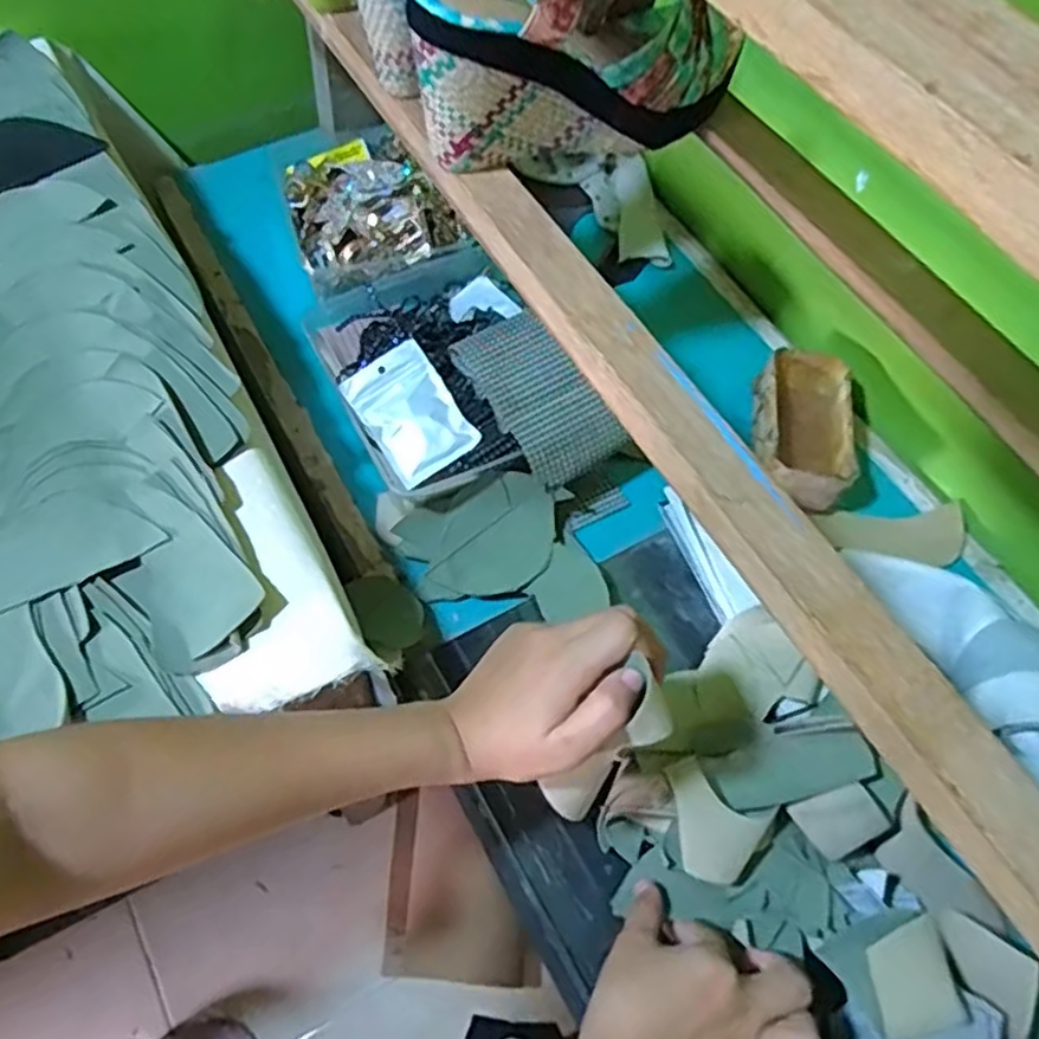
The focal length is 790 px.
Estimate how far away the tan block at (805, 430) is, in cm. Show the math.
Endpoints: (800, 349), (809, 512)
Physical size ≈ 13.4 cm
Apparent size = √((809 − 800)² + (512 − 349)²) = 163 px
Distance = focal length × physical size ÷ apparent size = 790 × 13.4 ÷ 163 = 64.9 cm
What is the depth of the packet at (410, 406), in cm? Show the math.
Endpoints: (371, 362), (445, 468)
Physical size ≈ 9.8 cm
Apparent size = √((445 − 371)² + (468 − 362)²) = 129 px
Distance = focal length × physical size ÷ apparent size = 790 × 9.8 ÷ 129 = 60.0 cm
